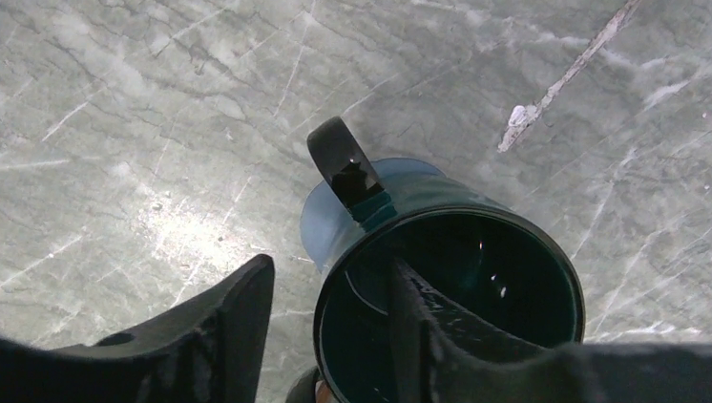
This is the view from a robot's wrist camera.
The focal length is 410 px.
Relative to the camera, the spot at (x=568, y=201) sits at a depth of 8.5 inches.
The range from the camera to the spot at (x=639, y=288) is 9.0 inches.
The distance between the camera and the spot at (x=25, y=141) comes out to 7.9 inches.
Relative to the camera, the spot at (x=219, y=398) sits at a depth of 3.3 inches.
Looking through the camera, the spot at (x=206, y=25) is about 7.5 inches away.
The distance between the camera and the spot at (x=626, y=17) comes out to 7.8 inches.
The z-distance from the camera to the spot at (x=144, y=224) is 8.3 inches.
